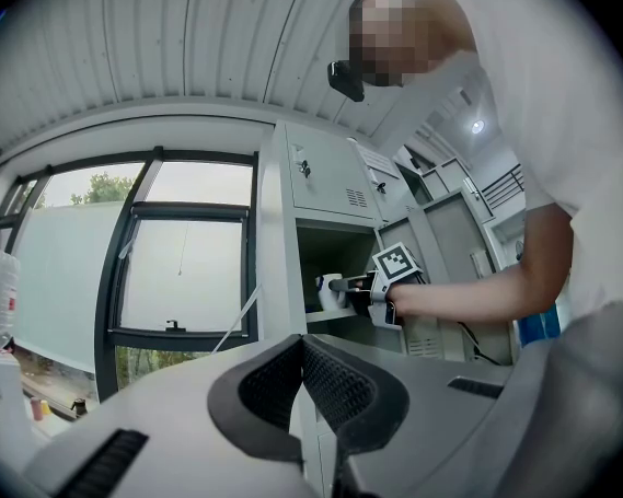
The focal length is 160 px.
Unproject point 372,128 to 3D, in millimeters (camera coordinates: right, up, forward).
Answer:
(721, 1383, 1632)

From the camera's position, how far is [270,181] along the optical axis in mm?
543

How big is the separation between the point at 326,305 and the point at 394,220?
11.60 inches

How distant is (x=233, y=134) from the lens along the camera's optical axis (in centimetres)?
115.4

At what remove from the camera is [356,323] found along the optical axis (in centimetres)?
51.1

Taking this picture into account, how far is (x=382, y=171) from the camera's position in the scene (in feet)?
2.135

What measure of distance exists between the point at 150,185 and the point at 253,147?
0.929 metres

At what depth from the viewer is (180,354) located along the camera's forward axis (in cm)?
64.1

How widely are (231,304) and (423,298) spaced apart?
36.02 inches

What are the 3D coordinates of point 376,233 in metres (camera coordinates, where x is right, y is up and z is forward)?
(0.185, 0.045, 0.462)

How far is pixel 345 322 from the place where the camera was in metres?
0.557

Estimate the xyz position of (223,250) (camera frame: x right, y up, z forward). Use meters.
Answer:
(-0.547, -0.004, 0.951)

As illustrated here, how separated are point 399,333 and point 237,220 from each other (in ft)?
3.585

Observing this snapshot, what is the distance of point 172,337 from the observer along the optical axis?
0.644 m

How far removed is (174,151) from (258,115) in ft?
2.707

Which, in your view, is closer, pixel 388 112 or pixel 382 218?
pixel 382 218

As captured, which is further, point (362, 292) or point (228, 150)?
point (228, 150)

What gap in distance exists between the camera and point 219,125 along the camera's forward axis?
1.049 m

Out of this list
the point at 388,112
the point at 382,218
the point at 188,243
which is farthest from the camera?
the point at 388,112

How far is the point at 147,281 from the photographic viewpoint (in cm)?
69.2

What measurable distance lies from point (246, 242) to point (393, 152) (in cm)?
187.5

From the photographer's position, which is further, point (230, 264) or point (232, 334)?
point (230, 264)

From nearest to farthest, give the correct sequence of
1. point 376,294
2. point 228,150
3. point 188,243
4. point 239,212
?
point 376,294 → point 188,243 → point 239,212 → point 228,150
